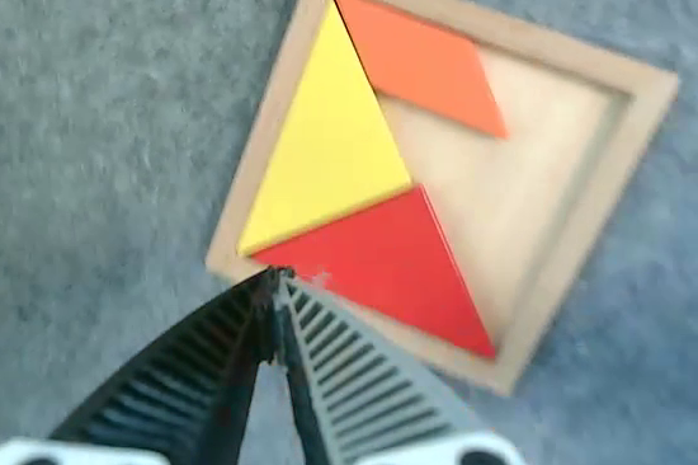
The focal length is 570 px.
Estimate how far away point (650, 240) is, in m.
0.196
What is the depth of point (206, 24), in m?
0.213
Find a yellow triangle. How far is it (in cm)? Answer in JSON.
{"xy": [324, 160], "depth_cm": 20.4}
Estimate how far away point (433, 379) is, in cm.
9.2
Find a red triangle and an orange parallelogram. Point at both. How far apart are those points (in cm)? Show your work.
Red triangle: at (387, 262), depth ≈ 20.6 cm
Orange parallelogram: at (419, 65), depth ≈ 19.5 cm
Gap across the image ≈ 6.9 cm
Depth gap = 20.6 - 19.5 = 1.1 cm
Total distance = √(gap across the image² + depth gap²) = √(6.9² + 1.1²) = 7.0 cm
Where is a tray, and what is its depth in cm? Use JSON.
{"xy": [581, 229], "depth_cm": 19.9}
